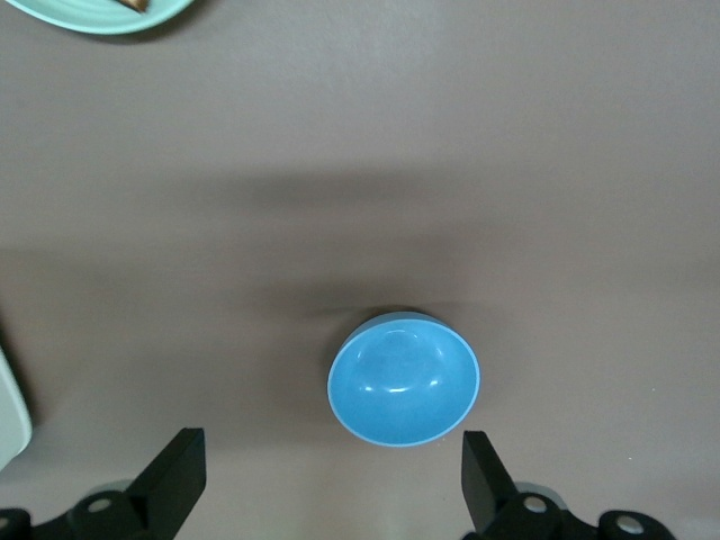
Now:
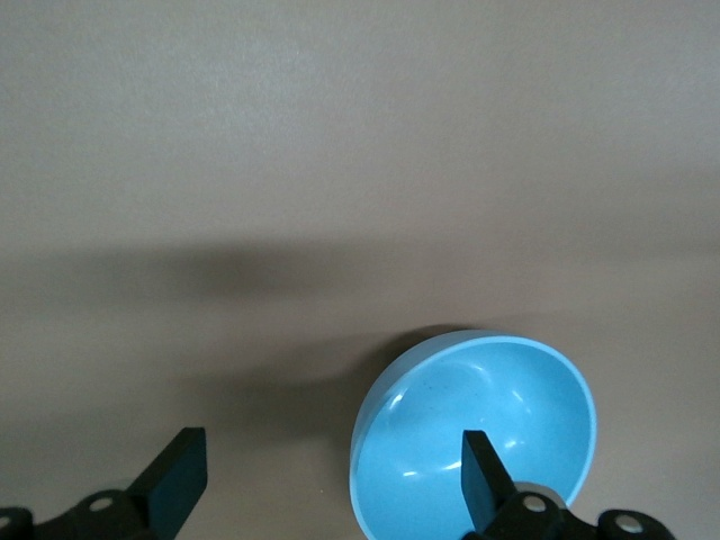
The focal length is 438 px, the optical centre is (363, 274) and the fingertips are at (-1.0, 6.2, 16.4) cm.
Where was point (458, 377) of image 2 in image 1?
[406, 339]
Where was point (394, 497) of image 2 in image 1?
[357, 401]
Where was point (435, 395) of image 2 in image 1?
[388, 347]
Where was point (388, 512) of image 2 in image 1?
[353, 408]
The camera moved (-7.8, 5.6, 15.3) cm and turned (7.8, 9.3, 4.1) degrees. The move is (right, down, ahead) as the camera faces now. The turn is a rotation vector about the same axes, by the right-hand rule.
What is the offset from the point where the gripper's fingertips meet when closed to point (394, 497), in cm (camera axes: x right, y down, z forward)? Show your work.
Same point in image 1: (357, 401)
Lens distortion: small
Without the rotation = (357, 401) rotated by (-7.8, -9.3, -4.1) degrees = (295, 474)
Disparity in x = 295 − 394 = -99 px
Pixels from centre = 295 − 363 = -68 px
Depth = (focal length × move right − pixels from centre × move ahead) / disparity = (438 × (-7.8) − (-68) × 15.3) / (-99) = (-3416.4 − (-1040.4)) / (-99) = -2376 / (-99) = 24.0 cm
Right of the camera = (x − centre x) × depth / focal length = (394 − 363) × 24.0 / 438 = 1.7 cm
Down from the camera = (y − centre y) × depth / focal length = (497 − 274) × 24.0 / 438 = 12.2 cm
Offset = (right, down, depth) − fingertips = (1.7, 12.2, 24.0) − (-1.0, 6.2, 16.4) = (2.7, 6.0, 7.6) cm
Between the fingers? no
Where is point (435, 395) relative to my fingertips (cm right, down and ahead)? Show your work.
Same point in image 1: (388, 347)
Lens distortion: small
Without the rotation = (388, 347) rotated by (-7.8, -9.3, -4.1) degrees = (324, 411)
Disparity in x = 324 − 435 = -111 px
Pixels from centre = 324 − 363 = -39 px
Depth = (focal length × move right − pixels from centre × move ahead) / disparity = (438 × (-7.8) − (-39) × 15.3) / (-111) = (-3416.4 − (-596.7)) / (-111) = -2819.7 / (-111) = 25.4 cm
Right of the camera = (x − centre x) × depth / focal length = (435 − 363) × 25.4 / 438 = 4.2 cm
Down from the camera = (y − centre y) × depth / focal length = (395 − 274) × 25.4 / 438 = 7.0 cm
Offset = (right, down, depth) − fingertips = (4.2, 7.0, 25.4) − (-1.0, 6.2, 16.4) = (5.2, 0.8, 9.0) cm
Between the fingers? no
